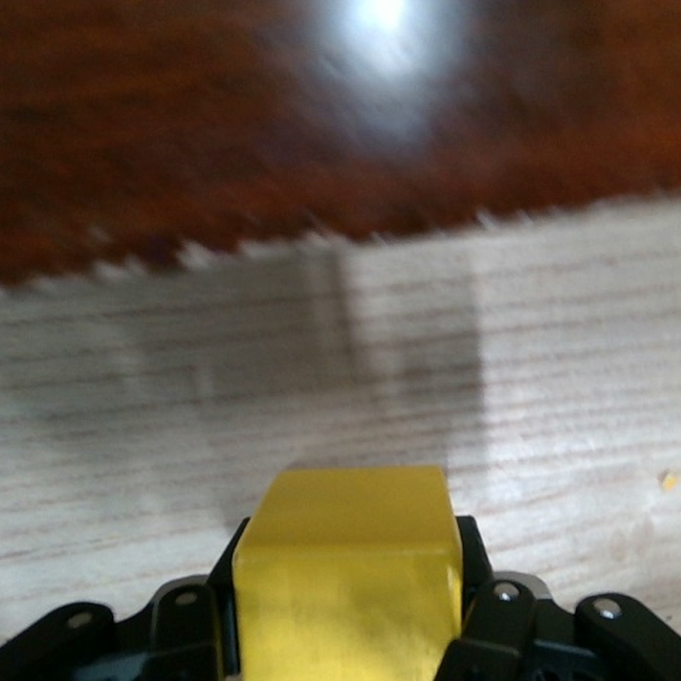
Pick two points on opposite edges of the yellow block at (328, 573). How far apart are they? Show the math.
Real span ~ 4.7 cm
Endpoints: (234, 573), (461, 573)
Span in the image = 461 - 234 = 227 px
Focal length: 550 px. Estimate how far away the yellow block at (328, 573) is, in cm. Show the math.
Depth = focal length * real span / span in the image = 550 * 4.7 / 227 = 11.4 cm
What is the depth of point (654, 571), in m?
0.179
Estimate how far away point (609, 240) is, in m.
0.161
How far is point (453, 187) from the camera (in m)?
0.069
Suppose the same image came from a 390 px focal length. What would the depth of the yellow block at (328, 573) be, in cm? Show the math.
Depth = focal length * real span / span in the image = 390 * 4.7 / 227 = 8.1 cm
